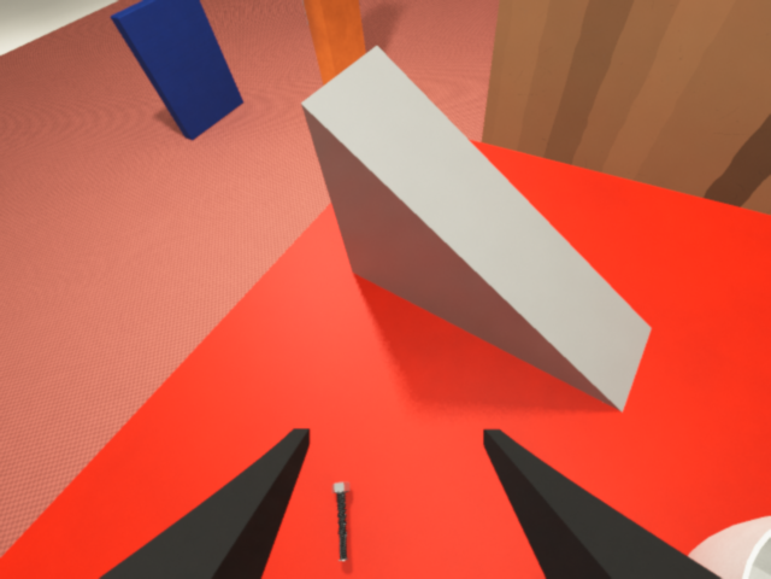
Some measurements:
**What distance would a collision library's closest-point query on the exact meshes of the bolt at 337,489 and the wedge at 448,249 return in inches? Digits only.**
4.2

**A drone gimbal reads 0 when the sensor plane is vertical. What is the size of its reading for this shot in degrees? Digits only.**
55

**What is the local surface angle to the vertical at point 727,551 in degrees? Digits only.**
3

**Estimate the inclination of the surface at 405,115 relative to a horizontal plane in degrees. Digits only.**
34

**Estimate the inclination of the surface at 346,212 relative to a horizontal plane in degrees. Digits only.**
90

